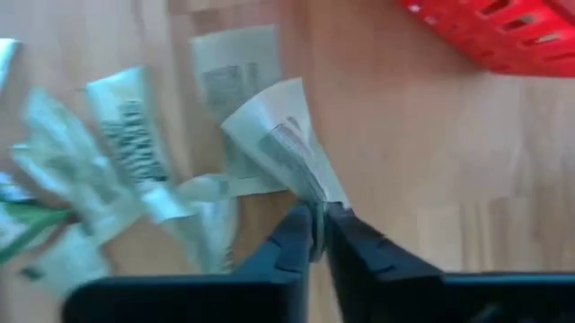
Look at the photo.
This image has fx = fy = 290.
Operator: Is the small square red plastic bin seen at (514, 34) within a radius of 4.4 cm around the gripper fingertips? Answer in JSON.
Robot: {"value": false}
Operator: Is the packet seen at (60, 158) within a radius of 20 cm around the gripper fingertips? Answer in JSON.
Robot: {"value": true}
